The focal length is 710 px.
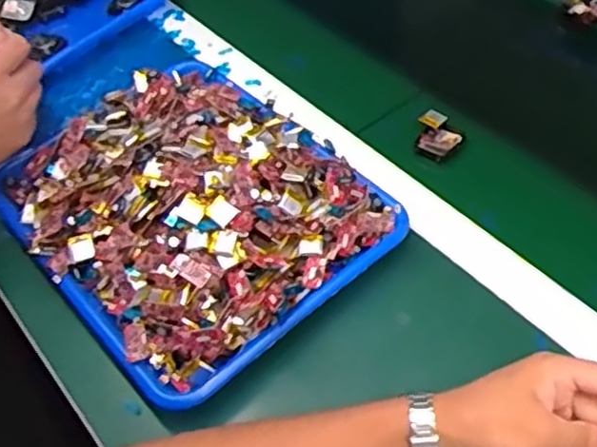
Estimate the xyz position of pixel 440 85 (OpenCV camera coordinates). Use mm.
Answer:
(350, -342, 1740)

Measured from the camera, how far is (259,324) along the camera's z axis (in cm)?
52.7

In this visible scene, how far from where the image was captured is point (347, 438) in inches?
16.91

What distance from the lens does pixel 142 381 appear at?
1.693 ft

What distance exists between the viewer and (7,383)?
0.668 metres

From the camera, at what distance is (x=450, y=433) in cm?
42.2

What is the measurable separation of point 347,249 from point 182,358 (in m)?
0.151

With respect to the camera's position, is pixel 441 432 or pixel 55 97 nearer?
pixel 441 432

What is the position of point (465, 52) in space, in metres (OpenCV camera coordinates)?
(0.402, -0.412, 1.695)

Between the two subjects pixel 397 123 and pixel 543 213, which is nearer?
pixel 543 213

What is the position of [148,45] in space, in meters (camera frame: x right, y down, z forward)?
(-0.170, -0.202, 0.814)

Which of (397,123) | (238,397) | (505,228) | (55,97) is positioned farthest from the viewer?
(55,97)

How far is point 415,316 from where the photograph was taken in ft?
1.781

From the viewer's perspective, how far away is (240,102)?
653mm

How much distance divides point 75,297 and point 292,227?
182mm

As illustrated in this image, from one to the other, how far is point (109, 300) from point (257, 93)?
11.01 inches

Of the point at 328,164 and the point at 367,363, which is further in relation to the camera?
the point at 328,164

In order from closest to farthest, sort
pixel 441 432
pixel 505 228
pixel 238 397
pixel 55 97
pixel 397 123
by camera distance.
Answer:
1. pixel 441 432
2. pixel 238 397
3. pixel 505 228
4. pixel 397 123
5. pixel 55 97

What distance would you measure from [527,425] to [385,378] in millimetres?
145

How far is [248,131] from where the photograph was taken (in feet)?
1.995

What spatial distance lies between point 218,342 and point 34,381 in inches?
9.81

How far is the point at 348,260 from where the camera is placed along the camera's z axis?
559 mm

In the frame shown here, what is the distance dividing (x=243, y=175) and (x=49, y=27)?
42.7 centimetres
